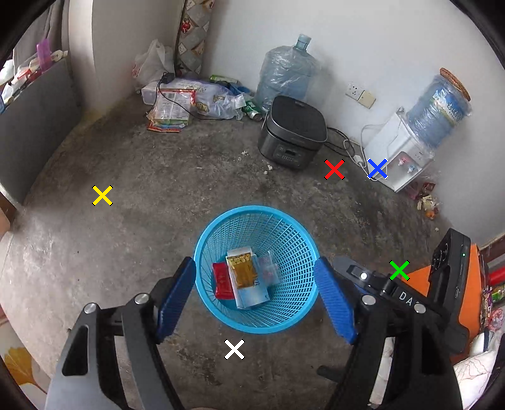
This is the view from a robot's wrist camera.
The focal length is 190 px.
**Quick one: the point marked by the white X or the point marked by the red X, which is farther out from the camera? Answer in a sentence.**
Of the point marked by the red X and the point marked by the white X, the more remote from the camera is the point marked by the red X.

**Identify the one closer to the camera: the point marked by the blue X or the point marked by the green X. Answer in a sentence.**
Depth-wise, of the point marked by the blue X and the point marked by the green X, the nearer is the point marked by the green X.

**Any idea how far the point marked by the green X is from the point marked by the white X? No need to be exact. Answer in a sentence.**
In the real scene, the point marked by the green X and the point marked by the white X are separated by 807 millimetres, point to point.

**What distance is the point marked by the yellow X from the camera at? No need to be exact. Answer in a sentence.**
The point marked by the yellow X sits 520 millimetres from the camera.

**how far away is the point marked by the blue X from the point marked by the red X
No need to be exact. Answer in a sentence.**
The straight-line distance between the point marked by the red X and the point marked by the blue X is 292 millimetres.

